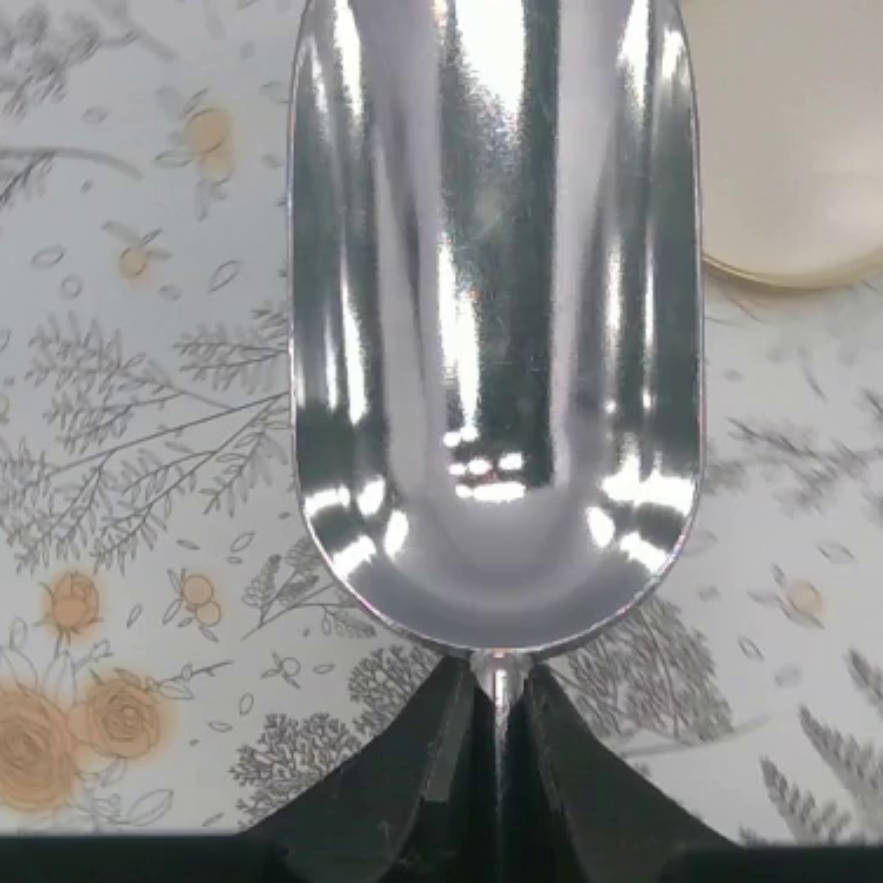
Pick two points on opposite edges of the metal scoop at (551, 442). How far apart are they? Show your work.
True span ≈ 5.7 cm
Edges: (297, 442), (700, 442)
Span in the image = 700 − 297 = 403 px
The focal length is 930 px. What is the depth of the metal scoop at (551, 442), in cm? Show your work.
Distance = focal length × true span ÷ span in the image = 930 × 5.7 ÷ 403 = 13.2 cm
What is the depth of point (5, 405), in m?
0.284
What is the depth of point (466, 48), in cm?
12.1
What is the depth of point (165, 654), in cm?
28.5
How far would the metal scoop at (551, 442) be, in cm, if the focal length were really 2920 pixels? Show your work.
Distance = focal length × true span ÷ span in the image = 2920 × 5.7 ÷ 403 = 41.3 cm
